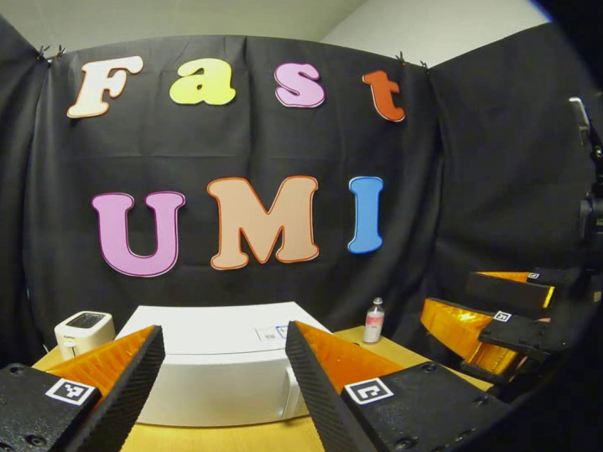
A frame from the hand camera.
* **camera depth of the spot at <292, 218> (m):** 0.806
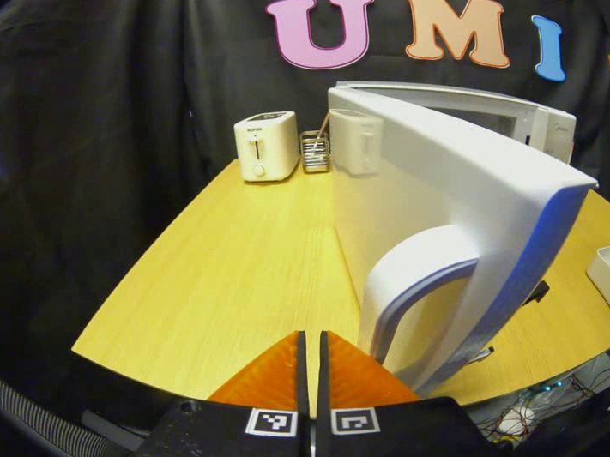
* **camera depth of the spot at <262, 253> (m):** 0.400
